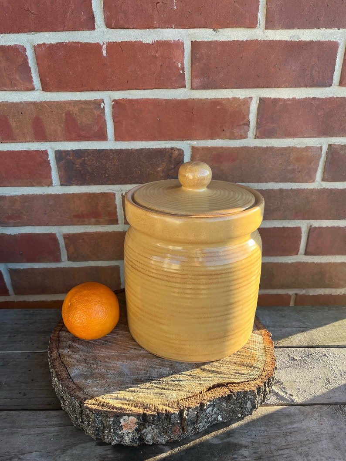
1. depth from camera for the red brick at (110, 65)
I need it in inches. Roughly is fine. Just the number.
26
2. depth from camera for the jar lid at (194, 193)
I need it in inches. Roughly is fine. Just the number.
23
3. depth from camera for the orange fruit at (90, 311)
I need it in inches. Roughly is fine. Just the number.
25
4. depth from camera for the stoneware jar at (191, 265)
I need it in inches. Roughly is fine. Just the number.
22
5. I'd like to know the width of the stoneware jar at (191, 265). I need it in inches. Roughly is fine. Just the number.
6
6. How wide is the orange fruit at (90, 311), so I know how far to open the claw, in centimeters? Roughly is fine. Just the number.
8
